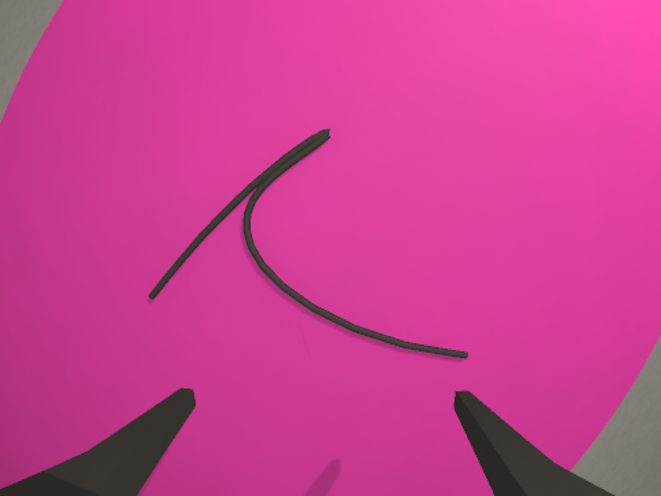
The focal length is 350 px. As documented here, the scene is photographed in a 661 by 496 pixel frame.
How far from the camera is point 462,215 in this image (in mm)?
170

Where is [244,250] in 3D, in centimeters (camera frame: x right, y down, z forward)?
(-4.3, 0.1, 17.5)

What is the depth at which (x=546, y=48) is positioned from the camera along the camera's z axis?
6.20 inches

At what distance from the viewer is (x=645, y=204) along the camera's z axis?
6.50 inches

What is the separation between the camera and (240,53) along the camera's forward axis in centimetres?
16.4

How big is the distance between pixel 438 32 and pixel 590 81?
0.334 ft

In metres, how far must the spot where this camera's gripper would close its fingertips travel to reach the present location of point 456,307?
0.095

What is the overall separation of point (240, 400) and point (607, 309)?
0.762ft

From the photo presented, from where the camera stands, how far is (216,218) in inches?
6.69

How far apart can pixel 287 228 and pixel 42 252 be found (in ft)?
0.557

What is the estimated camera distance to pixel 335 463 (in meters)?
0.188

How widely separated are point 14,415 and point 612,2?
57.6 centimetres

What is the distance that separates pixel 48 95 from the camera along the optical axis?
16.8 centimetres

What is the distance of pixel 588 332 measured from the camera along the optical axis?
0.175 metres

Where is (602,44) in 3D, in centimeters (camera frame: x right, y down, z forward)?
(17.5, -13.4, 15.4)

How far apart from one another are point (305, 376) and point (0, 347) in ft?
0.833

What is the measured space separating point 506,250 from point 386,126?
90 millimetres

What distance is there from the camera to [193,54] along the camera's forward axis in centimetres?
16.4

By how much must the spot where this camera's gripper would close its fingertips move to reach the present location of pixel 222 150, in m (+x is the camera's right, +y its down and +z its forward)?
(-0.052, -0.104, 0.054)

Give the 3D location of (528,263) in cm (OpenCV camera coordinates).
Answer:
(10.7, 0.9, 17.2)

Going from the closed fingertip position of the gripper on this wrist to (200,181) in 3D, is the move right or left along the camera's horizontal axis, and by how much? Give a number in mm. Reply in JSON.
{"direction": "left", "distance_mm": 63}
